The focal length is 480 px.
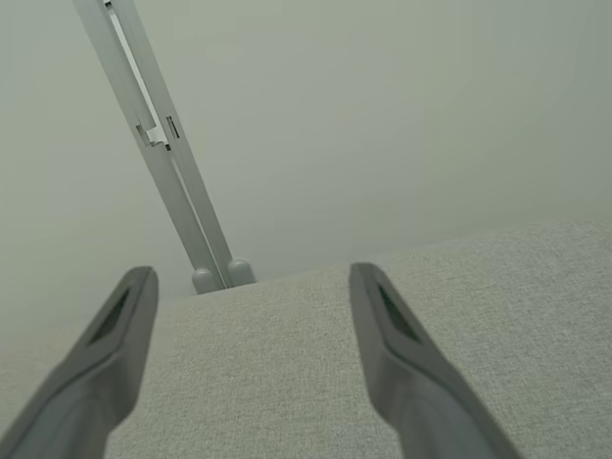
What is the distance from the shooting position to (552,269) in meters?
0.377

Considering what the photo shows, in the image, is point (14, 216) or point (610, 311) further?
point (14, 216)

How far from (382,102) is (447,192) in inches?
6.79

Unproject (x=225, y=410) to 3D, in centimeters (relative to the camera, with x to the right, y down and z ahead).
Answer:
(-5.3, 12.1, 31.6)

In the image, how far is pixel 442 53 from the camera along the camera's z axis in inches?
26.74

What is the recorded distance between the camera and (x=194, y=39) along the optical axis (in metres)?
0.664

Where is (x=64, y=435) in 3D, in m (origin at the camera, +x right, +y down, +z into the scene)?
(-0.035, 0.030, 0.065)

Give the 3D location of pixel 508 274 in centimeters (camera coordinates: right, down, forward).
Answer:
(15.0, 3.4, 38.5)

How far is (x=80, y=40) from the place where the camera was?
0.660 meters

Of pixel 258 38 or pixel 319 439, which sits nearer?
pixel 319 439

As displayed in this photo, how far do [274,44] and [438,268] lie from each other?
410 millimetres

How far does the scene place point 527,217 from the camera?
78.2 centimetres

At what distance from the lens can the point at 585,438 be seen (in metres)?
0.248

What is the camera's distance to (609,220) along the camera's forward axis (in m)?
0.421

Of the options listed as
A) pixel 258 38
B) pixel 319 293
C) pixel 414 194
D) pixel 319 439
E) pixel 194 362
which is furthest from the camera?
pixel 414 194

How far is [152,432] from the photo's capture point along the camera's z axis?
0.312m

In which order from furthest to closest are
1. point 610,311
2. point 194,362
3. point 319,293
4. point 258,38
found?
point 258,38, point 319,293, point 194,362, point 610,311

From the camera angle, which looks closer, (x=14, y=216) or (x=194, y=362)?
(x=194, y=362)

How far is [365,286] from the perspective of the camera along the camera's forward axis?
10.4 centimetres

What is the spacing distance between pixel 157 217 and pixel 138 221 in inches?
1.35

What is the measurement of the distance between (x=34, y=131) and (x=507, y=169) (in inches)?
28.45

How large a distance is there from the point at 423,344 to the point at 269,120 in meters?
0.654

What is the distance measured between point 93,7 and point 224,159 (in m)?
0.282
